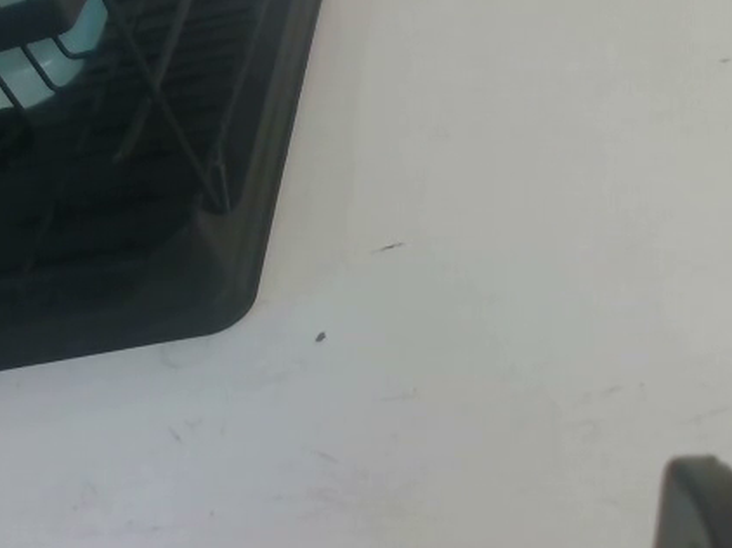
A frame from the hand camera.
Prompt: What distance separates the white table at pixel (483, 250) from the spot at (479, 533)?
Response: 4.5 inches.

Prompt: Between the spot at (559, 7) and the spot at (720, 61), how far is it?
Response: 3.3 inches.

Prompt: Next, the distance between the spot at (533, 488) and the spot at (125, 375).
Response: 6.0 inches.

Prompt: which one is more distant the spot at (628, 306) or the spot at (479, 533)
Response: The spot at (628, 306).

